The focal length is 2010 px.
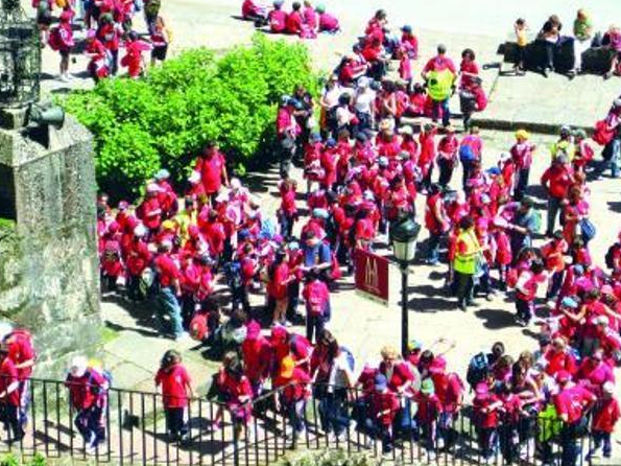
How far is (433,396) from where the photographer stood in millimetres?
23977

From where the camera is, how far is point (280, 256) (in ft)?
90.0

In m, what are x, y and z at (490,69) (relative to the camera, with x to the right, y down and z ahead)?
(3.38, -3.08, 37.85)

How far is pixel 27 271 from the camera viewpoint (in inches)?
952

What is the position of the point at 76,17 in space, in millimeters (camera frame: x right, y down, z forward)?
(-4487, -4137, 38736)

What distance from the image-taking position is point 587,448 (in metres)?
24.5

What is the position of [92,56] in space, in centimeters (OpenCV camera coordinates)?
(-385, -310, 3560)

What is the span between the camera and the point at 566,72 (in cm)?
3754

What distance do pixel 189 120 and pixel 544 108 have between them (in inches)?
295

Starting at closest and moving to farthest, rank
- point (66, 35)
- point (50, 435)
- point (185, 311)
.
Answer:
1. point (50, 435)
2. point (185, 311)
3. point (66, 35)

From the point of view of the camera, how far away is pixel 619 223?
3170 centimetres

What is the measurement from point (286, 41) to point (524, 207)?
9308mm

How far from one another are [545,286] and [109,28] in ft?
34.4

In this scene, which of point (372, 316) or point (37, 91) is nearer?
point (37, 91)

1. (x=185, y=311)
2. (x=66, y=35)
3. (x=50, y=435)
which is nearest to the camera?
(x=50, y=435)

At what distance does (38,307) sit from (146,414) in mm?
1848

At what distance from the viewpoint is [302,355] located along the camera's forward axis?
24.4 metres

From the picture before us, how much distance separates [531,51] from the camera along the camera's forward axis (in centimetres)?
3755

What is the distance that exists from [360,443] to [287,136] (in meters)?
9.56

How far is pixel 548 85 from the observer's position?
122ft

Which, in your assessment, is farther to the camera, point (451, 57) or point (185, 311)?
point (451, 57)

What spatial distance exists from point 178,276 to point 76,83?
961 cm

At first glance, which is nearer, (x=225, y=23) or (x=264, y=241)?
(x=264, y=241)
